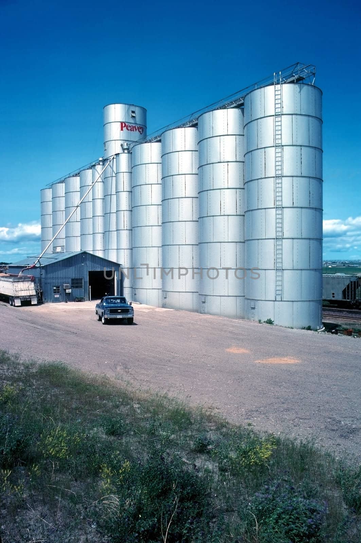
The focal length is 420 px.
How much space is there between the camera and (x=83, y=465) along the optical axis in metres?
7.22

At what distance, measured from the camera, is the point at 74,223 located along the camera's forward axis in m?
67.8

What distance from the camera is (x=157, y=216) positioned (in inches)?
1784

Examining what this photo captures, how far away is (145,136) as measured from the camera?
58250mm

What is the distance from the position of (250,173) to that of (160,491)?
29.7m

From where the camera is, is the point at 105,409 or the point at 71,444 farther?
the point at 105,409

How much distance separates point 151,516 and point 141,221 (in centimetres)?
4157

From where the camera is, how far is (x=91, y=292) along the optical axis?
50.3 meters

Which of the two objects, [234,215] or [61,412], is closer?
[61,412]

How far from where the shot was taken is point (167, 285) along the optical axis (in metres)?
42.1

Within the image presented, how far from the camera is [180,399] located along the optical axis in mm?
12273

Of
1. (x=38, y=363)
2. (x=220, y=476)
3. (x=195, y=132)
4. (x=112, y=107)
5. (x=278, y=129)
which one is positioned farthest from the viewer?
(x=112, y=107)

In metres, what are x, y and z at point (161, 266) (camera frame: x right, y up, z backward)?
(-2.05, 0.56, -44.72)

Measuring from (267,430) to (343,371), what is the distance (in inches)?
318

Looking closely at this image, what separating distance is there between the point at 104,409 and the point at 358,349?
15.6 metres

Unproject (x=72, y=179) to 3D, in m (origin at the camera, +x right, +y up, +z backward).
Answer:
(-17.37, 14.82, -68.19)

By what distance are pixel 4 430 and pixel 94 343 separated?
14427 mm

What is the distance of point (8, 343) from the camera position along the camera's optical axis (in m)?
20.7

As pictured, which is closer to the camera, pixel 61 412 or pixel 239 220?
pixel 61 412

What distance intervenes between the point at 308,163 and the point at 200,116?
11870mm

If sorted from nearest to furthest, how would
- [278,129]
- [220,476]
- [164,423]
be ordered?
[220,476], [164,423], [278,129]

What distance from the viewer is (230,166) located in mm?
35938

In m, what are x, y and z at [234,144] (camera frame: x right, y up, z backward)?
(4.62, 10.79, -35.94)
